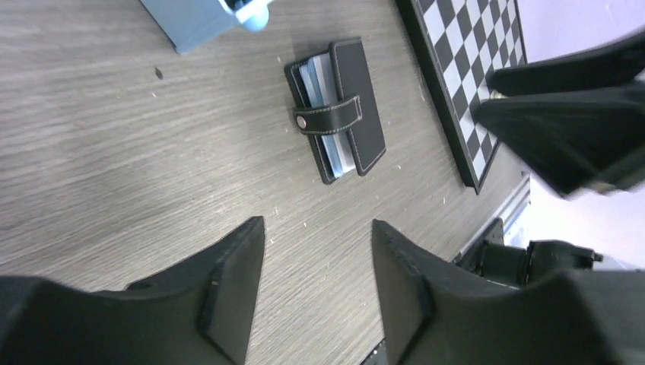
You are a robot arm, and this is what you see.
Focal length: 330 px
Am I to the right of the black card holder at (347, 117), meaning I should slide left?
no

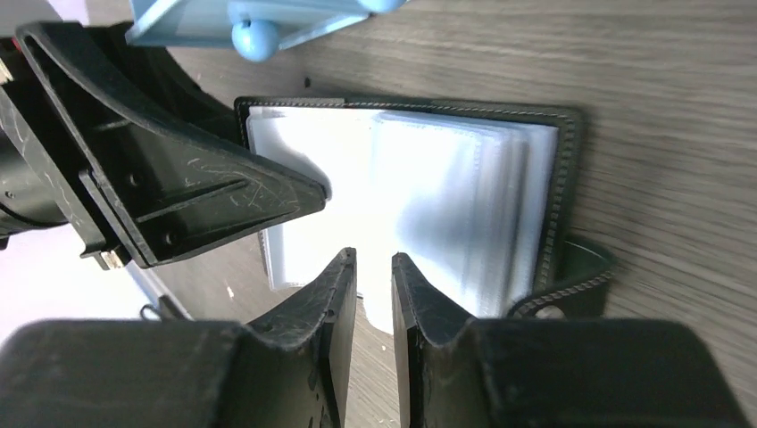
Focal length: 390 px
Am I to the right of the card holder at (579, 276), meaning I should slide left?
no

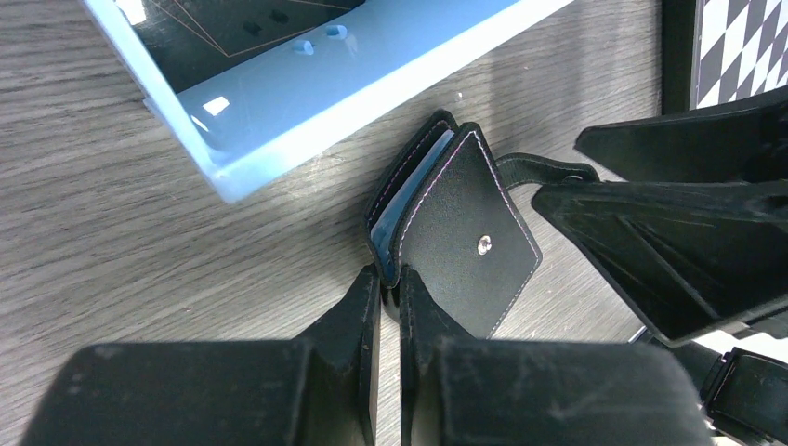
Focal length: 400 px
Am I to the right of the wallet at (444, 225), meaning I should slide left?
no

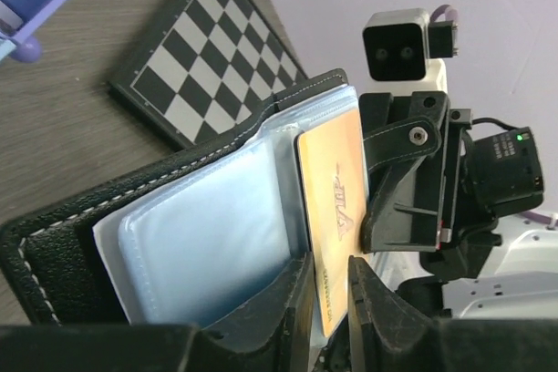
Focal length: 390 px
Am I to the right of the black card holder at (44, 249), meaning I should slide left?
yes

